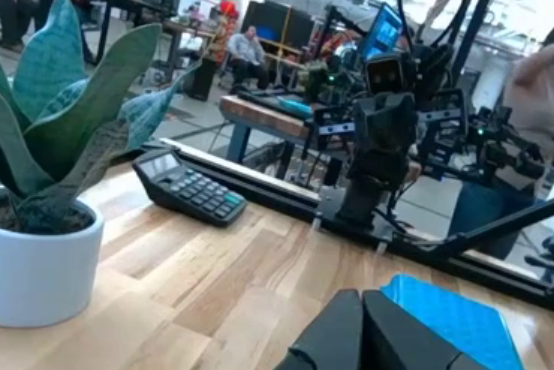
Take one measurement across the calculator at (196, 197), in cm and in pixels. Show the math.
True span ≈ 15.4 cm
Endpoints: (137, 158), (231, 221)
Span in the image = √((231 − 137)² + (221 − 158)²) = 113 px
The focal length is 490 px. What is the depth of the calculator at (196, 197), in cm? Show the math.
Depth = focal length × true span ÷ span in the image = 490 × 15.4 ÷ 113 = 66.8 cm
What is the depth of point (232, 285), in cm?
51.4
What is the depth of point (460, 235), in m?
0.77
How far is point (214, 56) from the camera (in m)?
4.82
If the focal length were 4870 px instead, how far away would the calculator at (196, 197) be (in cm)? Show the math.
Depth = focal length × true span ÷ span in the image = 4870 × 15.4 ÷ 113 = 663.7 cm
